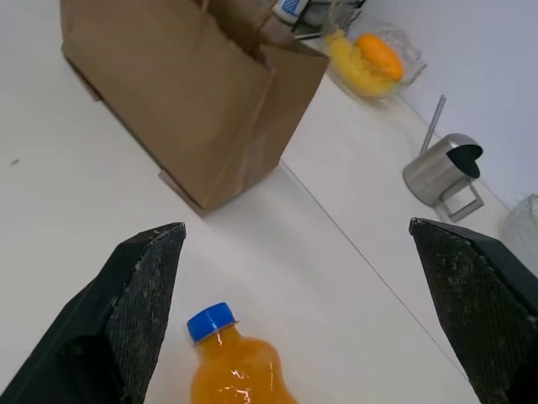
Input: How far does the blue cap at column 208, row 321 extend at its longest?
Output: 2.7 centimeters
Input: The blue cap at column 208, row 321 width?
Output: 1.4 centimeters
